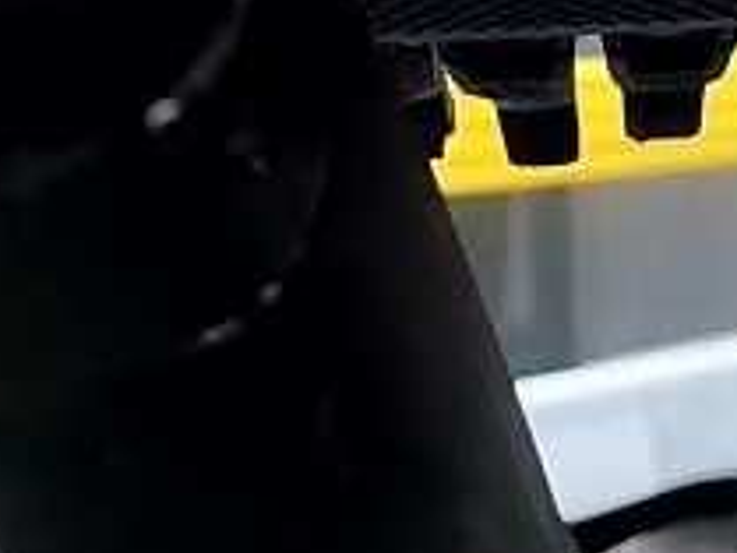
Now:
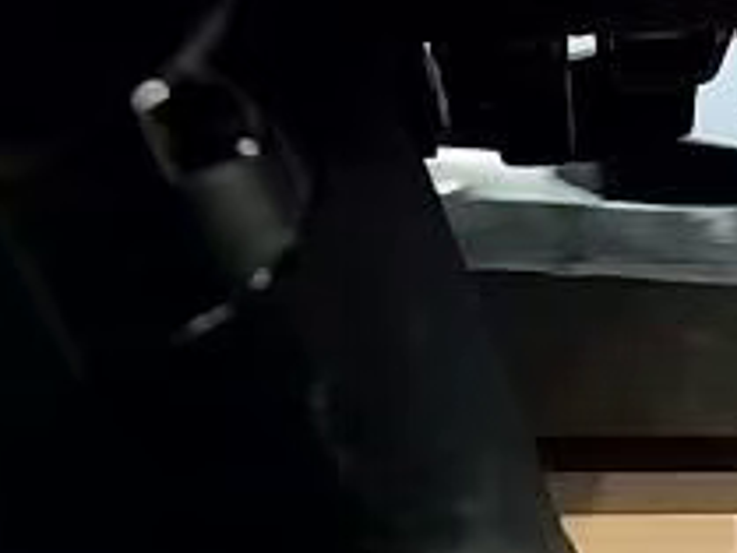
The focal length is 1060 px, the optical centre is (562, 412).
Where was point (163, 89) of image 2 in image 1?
on the gripper
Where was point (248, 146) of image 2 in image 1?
on the gripper
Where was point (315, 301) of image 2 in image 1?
on the gripper
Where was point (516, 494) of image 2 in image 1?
on the gripper
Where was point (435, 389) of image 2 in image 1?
on the gripper
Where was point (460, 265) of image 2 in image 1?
on the gripper
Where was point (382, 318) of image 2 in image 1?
on the gripper
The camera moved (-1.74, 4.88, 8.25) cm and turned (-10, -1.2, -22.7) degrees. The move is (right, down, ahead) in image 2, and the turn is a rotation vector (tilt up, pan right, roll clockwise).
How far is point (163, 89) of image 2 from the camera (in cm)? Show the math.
Same point in image 1: it moves with the camera, so can't triangulate
Estimated depth ≈ 5.3 cm
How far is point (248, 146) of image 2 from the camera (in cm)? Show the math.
Same point in image 1: it moves with the camera, so can't triangulate
Estimated depth ≈ 5.6 cm
